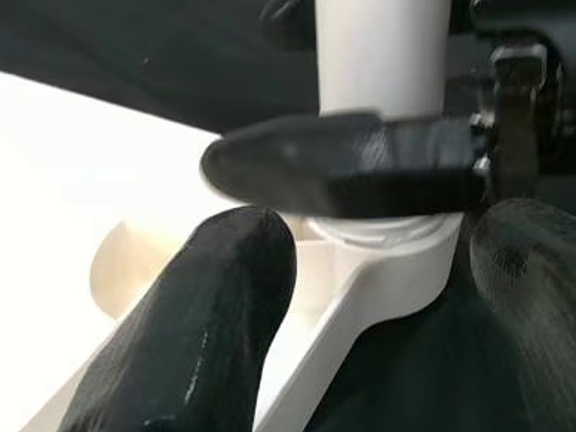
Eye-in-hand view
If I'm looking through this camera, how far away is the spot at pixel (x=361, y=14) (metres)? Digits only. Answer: 0.150
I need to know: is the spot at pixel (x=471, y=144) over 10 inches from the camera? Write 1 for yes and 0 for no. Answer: 0
